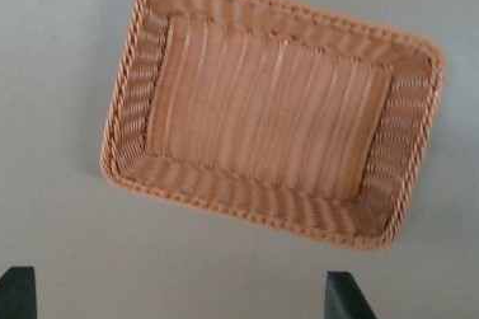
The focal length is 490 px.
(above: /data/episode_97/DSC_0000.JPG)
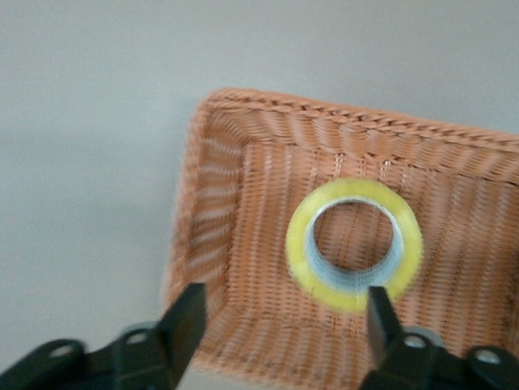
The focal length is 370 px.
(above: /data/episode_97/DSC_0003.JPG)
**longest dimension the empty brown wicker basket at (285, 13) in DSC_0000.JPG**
341 millimetres.

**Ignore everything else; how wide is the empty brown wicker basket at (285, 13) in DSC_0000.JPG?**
The empty brown wicker basket at (285, 13) in DSC_0000.JPG: about 241 millimetres.

